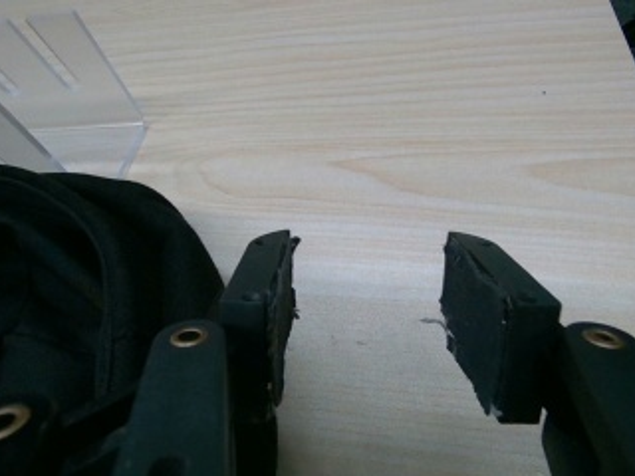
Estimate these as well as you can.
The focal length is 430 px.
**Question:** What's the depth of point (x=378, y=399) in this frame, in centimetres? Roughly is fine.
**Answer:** 14 cm.

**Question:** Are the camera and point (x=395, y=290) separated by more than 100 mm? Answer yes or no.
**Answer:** Yes.

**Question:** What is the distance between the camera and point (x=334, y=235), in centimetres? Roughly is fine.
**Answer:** 18 cm.

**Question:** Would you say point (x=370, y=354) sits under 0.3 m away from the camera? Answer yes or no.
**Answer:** Yes.

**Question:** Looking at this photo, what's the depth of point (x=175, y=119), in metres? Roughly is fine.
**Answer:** 0.25 m.

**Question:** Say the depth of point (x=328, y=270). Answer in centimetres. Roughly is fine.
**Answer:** 17 cm.

